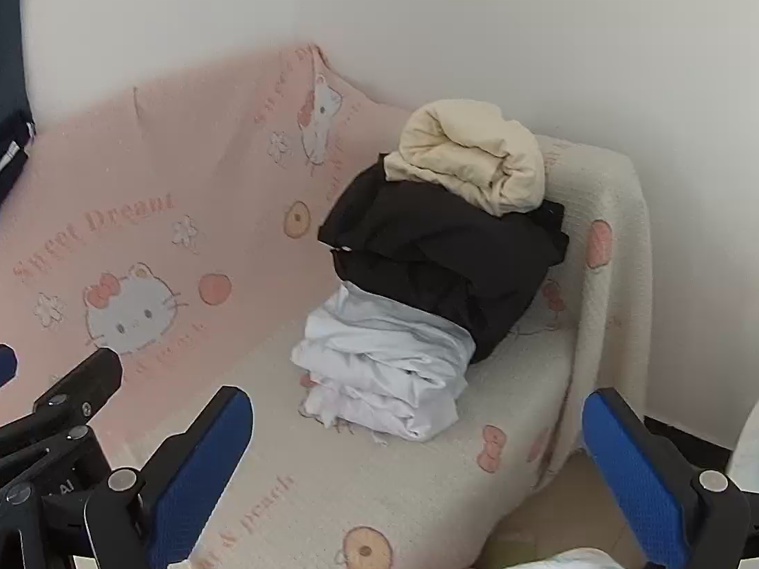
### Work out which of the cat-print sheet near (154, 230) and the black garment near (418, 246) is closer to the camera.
black garment

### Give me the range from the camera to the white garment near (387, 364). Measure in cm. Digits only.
45.6

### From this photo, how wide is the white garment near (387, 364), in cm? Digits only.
20.3

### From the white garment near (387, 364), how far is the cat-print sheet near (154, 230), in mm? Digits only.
562

